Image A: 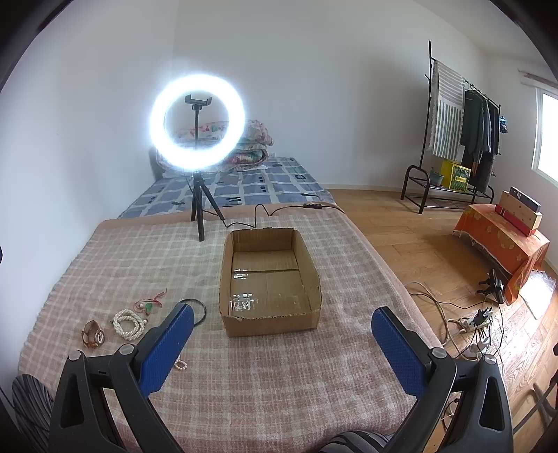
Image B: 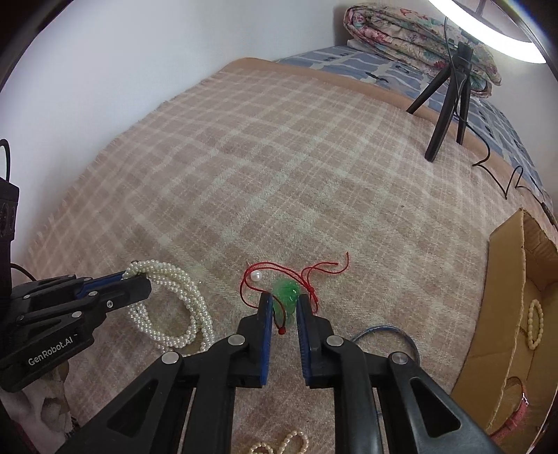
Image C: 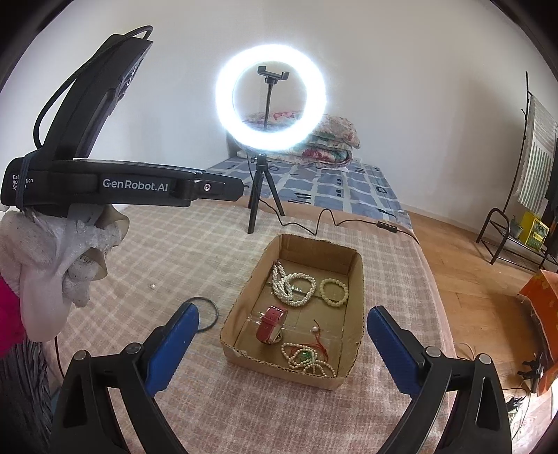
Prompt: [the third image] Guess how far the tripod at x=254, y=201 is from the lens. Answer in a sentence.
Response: Its depth is about 0.54 metres.

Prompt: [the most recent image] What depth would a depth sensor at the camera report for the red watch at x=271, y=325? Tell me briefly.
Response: Roughly 0.26 metres.

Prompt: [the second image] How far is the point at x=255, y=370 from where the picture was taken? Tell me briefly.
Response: Roughly 0.07 metres.

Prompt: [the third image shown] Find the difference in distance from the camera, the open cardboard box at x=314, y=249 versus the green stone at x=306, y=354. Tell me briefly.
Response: Around 0.15 metres deeper.

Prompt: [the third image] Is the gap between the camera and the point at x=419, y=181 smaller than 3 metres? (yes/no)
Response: yes

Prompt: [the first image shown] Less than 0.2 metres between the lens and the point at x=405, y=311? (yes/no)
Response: no

